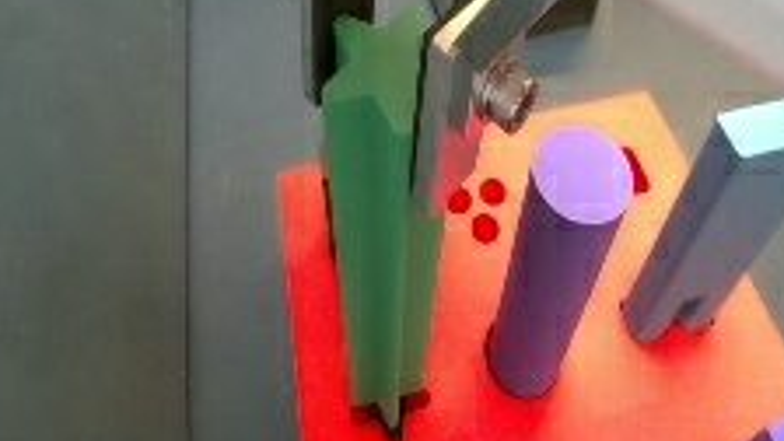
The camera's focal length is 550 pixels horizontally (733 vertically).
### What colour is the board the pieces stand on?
Red-orange

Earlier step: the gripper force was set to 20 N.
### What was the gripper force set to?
The gripper force was set to 20 N.

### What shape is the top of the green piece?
Star

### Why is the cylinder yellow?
The cylinder isn't yellow; it is purple.

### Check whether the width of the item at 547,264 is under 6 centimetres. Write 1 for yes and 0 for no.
1

